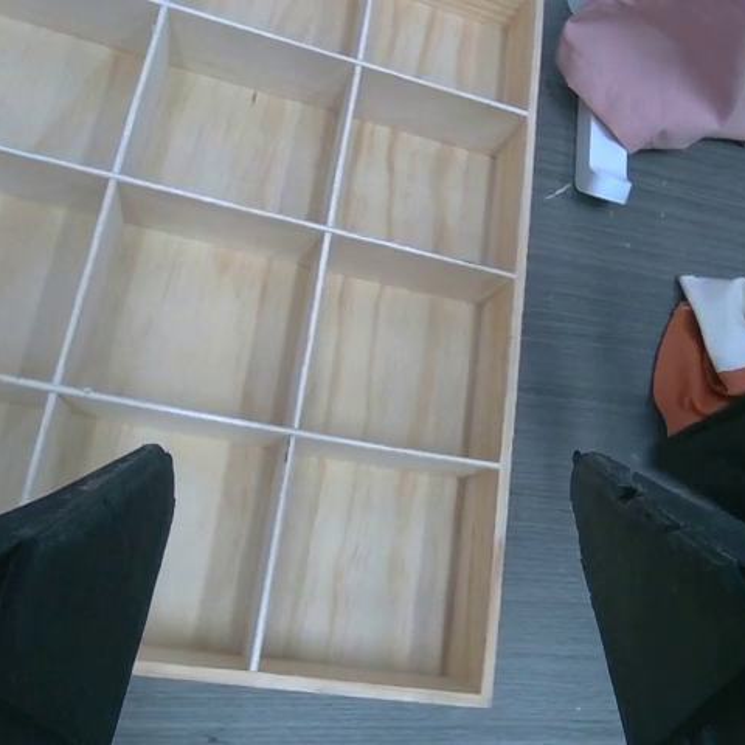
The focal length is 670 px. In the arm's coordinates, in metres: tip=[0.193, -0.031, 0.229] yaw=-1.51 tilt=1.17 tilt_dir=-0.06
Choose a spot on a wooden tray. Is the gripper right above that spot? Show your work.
Wooden tray: pixel (151, 228)
Where the gripper would land: (275, 517)
Gap right in the picture ≈ -0.071 m
Gap up in the picture ≈ 0.156 m
Picture right, in the arm's axes = (cos(yaw), sin(yaw)) = (cos(-1.51), sin(-1.51)) = (0.061, -0.998)
Picture up, in the arm's axes = (-sin(yaw), cos(yaw)) = (0.998, 0.061)
Move = gap right × picture right + gap up × picture up = -0.071 × (0.061, -0.998) + 0.156 × (0.998, 0.061) = (0.151, 0.080) m
Target = tip + move = (0.193, -0.031) + (0.151, 0.080) = (0.344, 0.049) m
Distance to move = √(0.151² + 0.080²) = 0.171 m
Lined up (within 0.02 m)? 0.171 ≥ 0.02, so no
